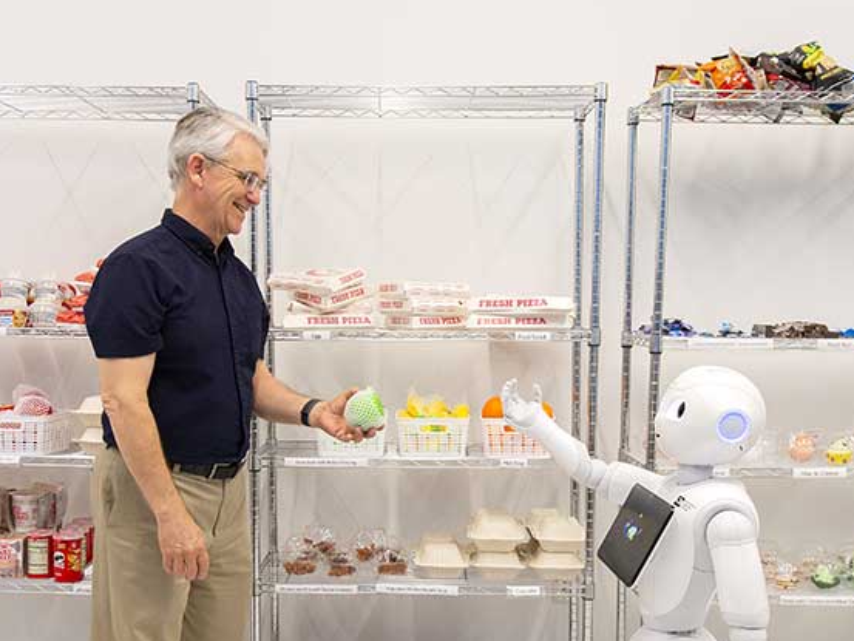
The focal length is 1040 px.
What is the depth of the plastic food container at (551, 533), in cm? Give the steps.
Opposite edges: (527, 529), (584, 529)
Real span ≈ 17.9 cm
Apparent span = 584 - 527 = 57 px
Depth = focal length × real span / apparent span = 1040 × 17.9 / 57 = 326.6 cm
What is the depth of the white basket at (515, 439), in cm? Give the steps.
Opposite edges: (482, 450), (543, 451)
Real span ≈ 18.8 cm
Apparent span = √((543 - 482)² + (451 - 450)²) = 61 px
Depth = focal length × real span / apparent span = 1040 × 18.8 / 61 = 320.5 cm
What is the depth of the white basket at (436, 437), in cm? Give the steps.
Opposite edges: (395, 437), (468, 438)
Real span ≈ 22.5 cm
Apparent span = √((468 - 395)² + (438 - 437)²) = 73 px
Depth = focal length × real span / apparent span = 1040 × 22.5 / 73 = 320.5 cm
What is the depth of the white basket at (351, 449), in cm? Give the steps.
Opposite edges: (314, 447), (387, 446)
Real span ≈ 22.6 cm
Apparent span = √((387 - 314)² + (447 - 446)²) = 73 px
Depth = focal length × real span / apparent span = 1040 × 22.6 / 73 = 322.0 cm
